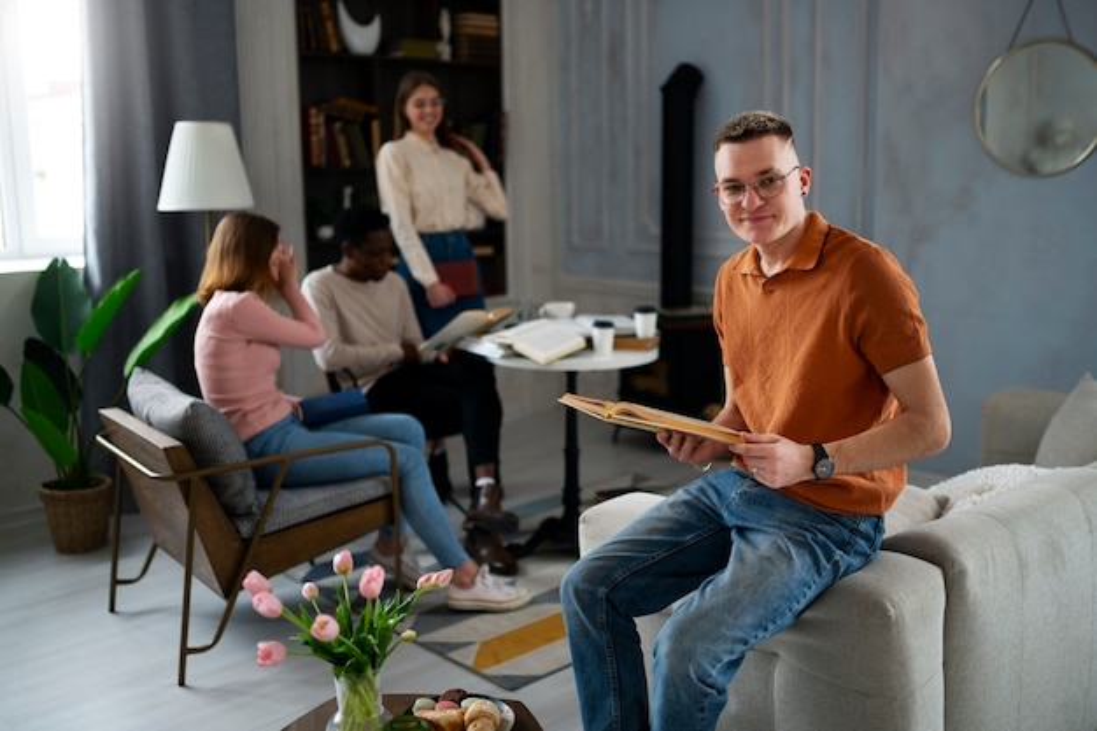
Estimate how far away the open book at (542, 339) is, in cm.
363.5
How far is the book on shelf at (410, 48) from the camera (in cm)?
519.7
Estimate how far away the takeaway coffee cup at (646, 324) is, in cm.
377.5
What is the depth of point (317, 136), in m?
4.969
